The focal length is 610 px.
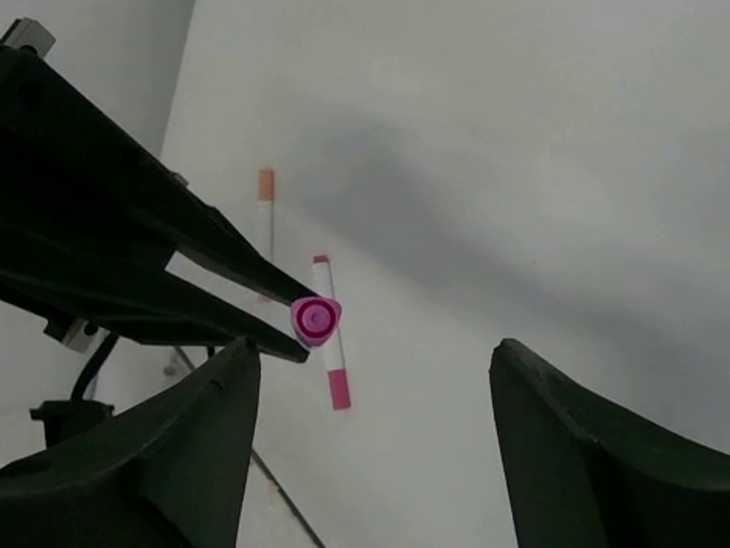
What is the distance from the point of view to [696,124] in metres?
0.28

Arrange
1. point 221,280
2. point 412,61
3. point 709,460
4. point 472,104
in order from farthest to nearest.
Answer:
point 221,280, point 412,61, point 472,104, point 709,460

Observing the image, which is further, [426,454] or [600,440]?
[426,454]

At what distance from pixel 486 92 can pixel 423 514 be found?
0.902 ft

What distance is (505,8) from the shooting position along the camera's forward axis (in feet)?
1.20

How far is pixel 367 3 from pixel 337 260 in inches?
7.91

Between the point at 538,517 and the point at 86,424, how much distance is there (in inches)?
20.36

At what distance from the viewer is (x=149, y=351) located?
29.50 inches

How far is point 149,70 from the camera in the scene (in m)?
0.81

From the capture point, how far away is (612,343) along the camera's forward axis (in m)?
0.31

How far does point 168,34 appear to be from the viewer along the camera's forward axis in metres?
0.81

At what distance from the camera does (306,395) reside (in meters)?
0.51

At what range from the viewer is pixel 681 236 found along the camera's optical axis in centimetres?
28.1

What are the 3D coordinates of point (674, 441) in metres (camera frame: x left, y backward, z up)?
(-0.043, -0.083, -0.023)

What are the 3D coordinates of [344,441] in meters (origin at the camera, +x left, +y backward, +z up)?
(0.016, -0.469, -0.127)

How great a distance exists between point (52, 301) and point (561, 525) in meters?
0.18

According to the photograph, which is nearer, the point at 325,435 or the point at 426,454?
the point at 426,454

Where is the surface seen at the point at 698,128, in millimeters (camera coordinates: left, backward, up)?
(-156, -277, 68)

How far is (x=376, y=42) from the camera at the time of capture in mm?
459

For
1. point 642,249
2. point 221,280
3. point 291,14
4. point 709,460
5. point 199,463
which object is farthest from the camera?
point 221,280

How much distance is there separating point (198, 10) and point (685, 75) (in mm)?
590

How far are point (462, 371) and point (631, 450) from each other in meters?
0.31
